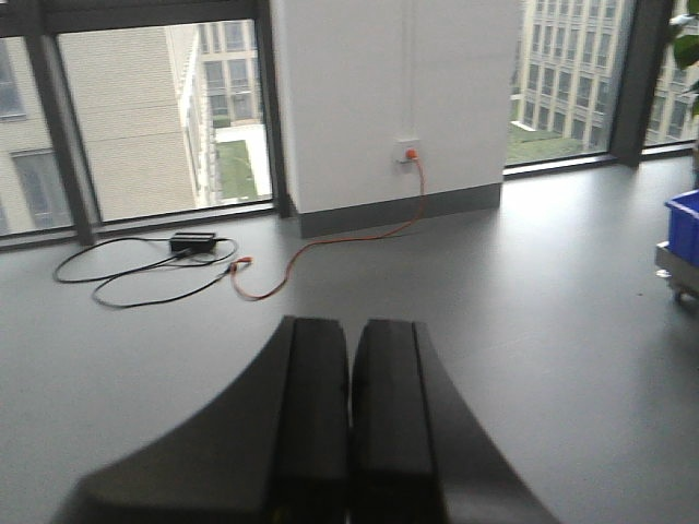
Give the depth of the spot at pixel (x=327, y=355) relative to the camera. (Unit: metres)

0.11 m

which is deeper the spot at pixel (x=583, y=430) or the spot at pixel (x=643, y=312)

the spot at pixel (x=643, y=312)

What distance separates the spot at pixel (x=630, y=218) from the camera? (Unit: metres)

2.17 m

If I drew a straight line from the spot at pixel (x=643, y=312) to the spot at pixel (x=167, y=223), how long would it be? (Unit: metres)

1.68 m

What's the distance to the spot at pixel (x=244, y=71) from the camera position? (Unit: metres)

3.01 m

